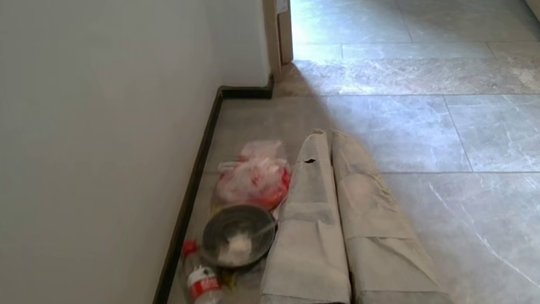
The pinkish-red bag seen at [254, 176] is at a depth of ninety-three centimetres.
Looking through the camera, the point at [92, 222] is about fifty-seven centimetres away.
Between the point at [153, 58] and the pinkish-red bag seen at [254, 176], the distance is thirty-five centimetres.
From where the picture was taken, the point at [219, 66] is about one hundred twenty-eight centimetres away.
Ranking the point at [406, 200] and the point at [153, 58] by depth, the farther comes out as the point at [406, 200].
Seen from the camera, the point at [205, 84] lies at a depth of one hundred seventeen centimetres.
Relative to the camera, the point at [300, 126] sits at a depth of one hundred twenty-one centimetres.
